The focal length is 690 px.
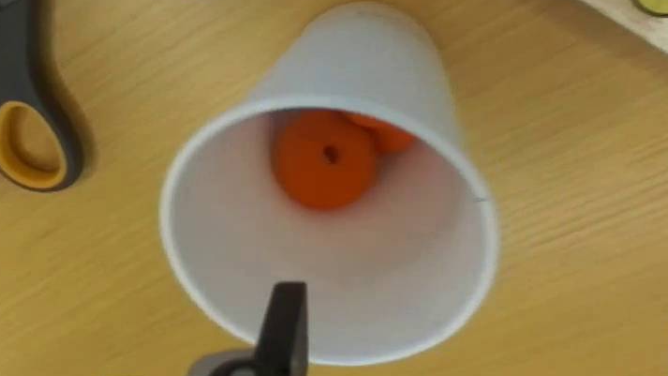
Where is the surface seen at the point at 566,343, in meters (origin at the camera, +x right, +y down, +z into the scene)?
(0.116, 0.078, 0.336)

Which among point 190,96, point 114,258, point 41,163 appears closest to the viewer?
point 190,96

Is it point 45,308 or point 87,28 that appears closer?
point 87,28

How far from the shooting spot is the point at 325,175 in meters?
0.252

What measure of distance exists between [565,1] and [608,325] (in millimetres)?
165

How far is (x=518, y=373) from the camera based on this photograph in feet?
1.153

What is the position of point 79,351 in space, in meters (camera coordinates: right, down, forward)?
(-0.141, 0.091, 0.384)

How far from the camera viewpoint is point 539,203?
291mm

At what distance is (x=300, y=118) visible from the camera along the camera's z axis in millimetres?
247

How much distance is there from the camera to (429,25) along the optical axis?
10.01 inches

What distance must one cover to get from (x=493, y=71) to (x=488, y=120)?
21 millimetres

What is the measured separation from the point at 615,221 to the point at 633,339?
0.075m

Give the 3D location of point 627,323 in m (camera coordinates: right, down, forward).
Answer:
(0.141, 0.065, 0.323)

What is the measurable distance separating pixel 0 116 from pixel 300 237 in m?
0.143

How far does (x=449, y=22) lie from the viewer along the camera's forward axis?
9.93 inches

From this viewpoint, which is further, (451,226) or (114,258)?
(114,258)

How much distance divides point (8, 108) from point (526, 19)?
0.682ft

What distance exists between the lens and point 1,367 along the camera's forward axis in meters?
0.400

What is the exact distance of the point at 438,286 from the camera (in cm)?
19.7

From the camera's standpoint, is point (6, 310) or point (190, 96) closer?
point (190, 96)

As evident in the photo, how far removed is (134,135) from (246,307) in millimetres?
125

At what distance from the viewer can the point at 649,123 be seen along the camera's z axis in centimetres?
26.4

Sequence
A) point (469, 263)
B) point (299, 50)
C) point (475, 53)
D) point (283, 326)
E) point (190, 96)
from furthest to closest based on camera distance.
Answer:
point (190, 96) > point (475, 53) > point (299, 50) > point (469, 263) > point (283, 326)
